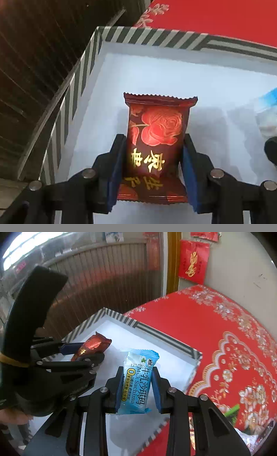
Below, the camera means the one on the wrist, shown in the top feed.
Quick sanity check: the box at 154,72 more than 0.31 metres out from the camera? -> no
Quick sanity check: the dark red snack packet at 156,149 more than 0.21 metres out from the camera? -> no
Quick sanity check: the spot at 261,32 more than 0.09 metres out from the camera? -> yes
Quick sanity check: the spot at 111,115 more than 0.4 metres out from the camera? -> no
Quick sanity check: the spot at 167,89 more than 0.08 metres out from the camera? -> yes
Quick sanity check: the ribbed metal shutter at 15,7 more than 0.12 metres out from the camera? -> yes
